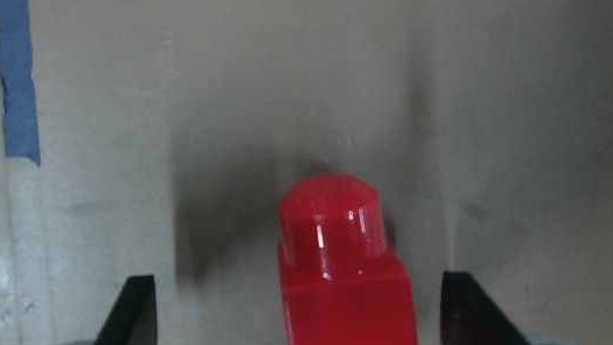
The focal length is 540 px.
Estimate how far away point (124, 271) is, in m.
0.163
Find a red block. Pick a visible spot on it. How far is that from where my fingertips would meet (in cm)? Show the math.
Where the fingertips would meet: pixel (296, 292), depth: about 16.0 cm
Red block: pixel (351, 324), depth: about 13.0 cm
Forward = object depth - fingertip depth = 13.0 - 16.0 = -3.0 cm
Right of the fingertips: about 1.1 cm
Down from the fingertips: about -0.3 cm
Total distance = sqrt(forward^2 + right^2 + down^2) = sqrt((-3.0)^2 + 1.1^2 + (-0.3)^2) = 3.2 cm
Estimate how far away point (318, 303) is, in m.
0.130
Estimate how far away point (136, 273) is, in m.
0.163
